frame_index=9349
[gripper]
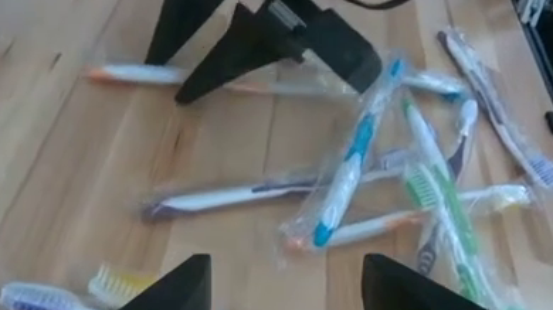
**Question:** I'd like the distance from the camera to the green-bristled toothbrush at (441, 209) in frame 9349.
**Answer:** 271 mm

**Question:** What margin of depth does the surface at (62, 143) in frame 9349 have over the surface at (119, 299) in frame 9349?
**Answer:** 51 mm

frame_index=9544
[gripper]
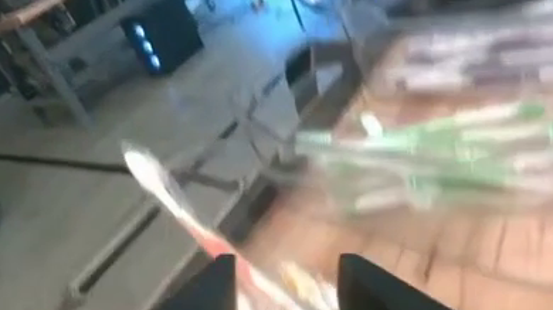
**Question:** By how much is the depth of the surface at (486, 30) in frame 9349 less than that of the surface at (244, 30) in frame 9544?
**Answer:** 3310 mm

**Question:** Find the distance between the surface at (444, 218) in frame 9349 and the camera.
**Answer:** 270 mm

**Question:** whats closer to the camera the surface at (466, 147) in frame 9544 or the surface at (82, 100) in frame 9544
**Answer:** the surface at (466, 147) in frame 9544

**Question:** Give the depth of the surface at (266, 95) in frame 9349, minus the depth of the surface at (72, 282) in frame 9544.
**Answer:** -1550 mm

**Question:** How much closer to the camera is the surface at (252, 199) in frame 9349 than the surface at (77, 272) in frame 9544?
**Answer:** 1662 mm

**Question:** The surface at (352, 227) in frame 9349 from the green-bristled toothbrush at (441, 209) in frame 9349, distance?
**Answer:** 57 mm

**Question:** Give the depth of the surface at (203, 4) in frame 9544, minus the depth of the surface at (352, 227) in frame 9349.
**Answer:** 4105 mm

